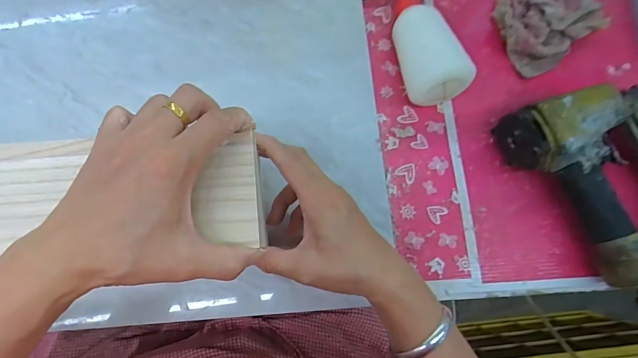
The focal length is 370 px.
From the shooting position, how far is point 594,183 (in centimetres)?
38.7

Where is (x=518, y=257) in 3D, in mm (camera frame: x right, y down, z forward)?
(203, 82, 407)

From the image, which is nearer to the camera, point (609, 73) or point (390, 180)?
point (390, 180)

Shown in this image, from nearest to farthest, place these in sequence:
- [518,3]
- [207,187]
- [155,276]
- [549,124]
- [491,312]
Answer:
[155,276] < [207,187] < [549,124] < [518,3] < [491,312]

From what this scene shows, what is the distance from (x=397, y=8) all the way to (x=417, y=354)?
0.37 meters

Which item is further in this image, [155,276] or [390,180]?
[390,180]

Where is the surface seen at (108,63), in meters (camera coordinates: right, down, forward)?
(-0.242, -0.133, 0.397)

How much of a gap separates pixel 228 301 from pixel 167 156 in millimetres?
207

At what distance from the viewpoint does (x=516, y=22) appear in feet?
1.48

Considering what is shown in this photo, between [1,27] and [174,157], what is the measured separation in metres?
0.38

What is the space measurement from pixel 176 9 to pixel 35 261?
34.1 cm

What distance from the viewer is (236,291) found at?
14.43 inches

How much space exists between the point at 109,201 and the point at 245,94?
0.24 metres

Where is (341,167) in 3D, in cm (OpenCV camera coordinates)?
(2.2, -1.2, 39.8)

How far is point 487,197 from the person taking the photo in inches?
16.37

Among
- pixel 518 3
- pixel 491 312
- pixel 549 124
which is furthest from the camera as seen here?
pixel 491 312

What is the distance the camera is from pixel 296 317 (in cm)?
43.9

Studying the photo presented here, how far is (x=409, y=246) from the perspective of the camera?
1.307 ft

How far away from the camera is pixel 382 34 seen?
1.489 feet

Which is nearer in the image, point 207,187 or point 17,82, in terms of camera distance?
point 207,187

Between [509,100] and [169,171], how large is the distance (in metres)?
0.39

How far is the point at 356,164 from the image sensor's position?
40.0cm

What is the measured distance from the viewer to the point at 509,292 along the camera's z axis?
40.2cm
